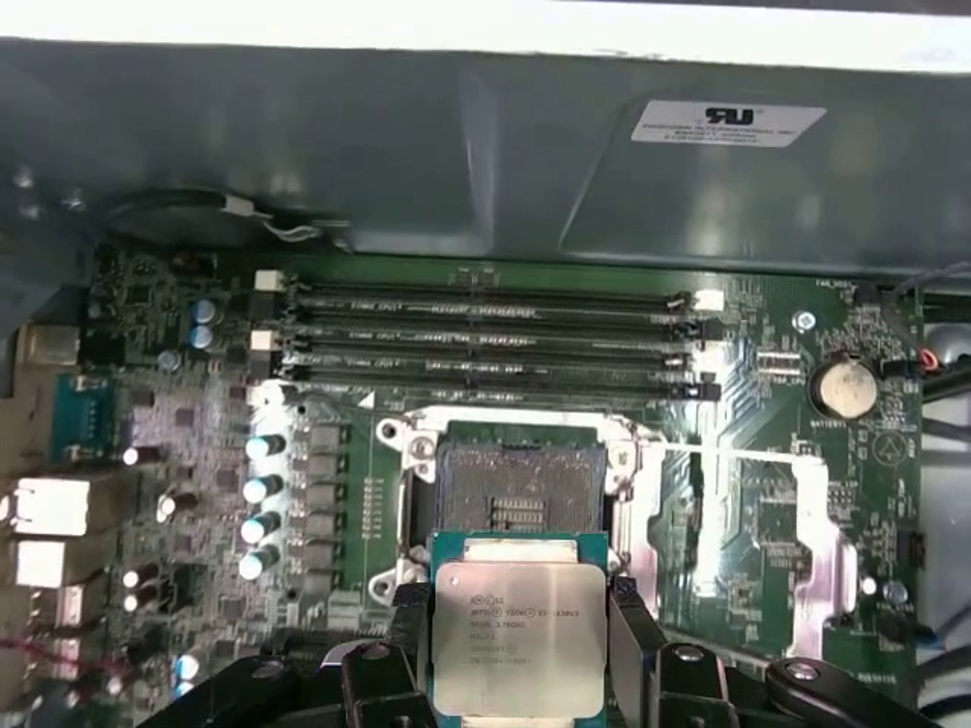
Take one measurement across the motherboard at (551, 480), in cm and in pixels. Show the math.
Real size ≈ 28.2 cm
Edge pixels: (134, 485), (918, 477)
Size in the image = sqrt((918 - 134)^2 + (485 - 477)^2) = 784 px
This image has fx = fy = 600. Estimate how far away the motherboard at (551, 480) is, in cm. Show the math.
Distance from the camera = focal length * real size / size in the image = 600 * 28.2 / 784 = 21.6 cm
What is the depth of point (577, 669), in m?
0.147
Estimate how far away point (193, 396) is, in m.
0.217
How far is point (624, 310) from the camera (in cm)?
21.3
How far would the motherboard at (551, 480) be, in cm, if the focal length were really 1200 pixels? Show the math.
Distance from the camera = focal length * real size / size in the image = 1200 * 28.2 / 784 = 43.2 cm
